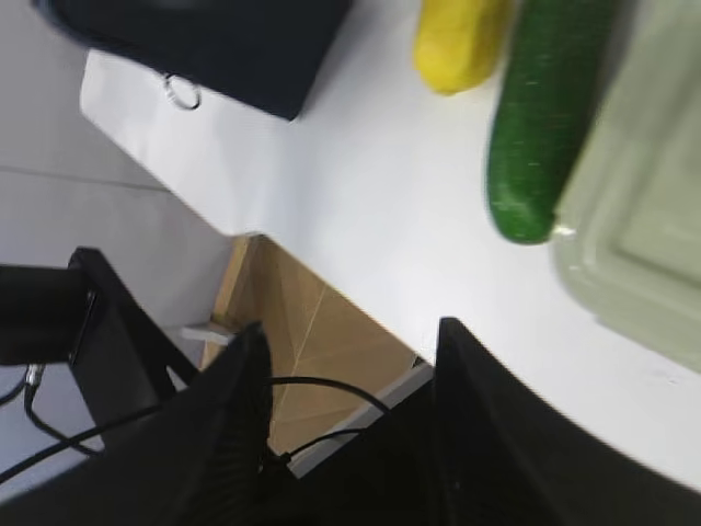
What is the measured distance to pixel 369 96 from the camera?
367 millimetres

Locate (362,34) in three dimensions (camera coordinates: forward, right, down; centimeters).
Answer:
(37.6, 0.6, -14.5)

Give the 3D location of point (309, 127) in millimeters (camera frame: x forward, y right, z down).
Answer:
(410, -33, -88)

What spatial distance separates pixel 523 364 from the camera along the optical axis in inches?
10.98

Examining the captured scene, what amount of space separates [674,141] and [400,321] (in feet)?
0.63

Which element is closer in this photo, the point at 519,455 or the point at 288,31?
the point at 519,455

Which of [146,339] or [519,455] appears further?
[146,339]

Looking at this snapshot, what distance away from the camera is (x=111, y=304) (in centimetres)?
57.0

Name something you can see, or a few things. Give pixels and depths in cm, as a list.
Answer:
- lemon (461, 44): 27.4 cm
- black stand (100, 329): 58.0 cm
- wooden floor (318, 339): 151.1 cm

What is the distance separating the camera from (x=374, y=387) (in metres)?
1.37

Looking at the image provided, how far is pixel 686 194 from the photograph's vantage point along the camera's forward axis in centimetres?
17.9

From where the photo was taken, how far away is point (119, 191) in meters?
1.37

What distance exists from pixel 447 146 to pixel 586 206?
12.8 cm

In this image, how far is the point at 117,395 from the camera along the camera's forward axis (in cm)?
55.4

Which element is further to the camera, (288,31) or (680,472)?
(288,31)

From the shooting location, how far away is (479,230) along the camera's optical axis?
0.30 meters

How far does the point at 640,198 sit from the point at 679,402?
99 millimetres

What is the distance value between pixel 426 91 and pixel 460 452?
27.3 centimetres
